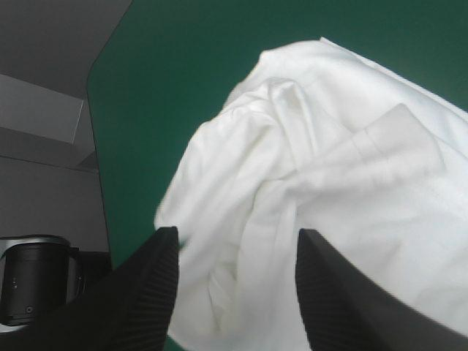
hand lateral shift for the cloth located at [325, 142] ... 2.3 inches to the right
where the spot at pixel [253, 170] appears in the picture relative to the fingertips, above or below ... above
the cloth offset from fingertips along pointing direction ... 4.8 inches
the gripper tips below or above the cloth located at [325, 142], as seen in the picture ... below
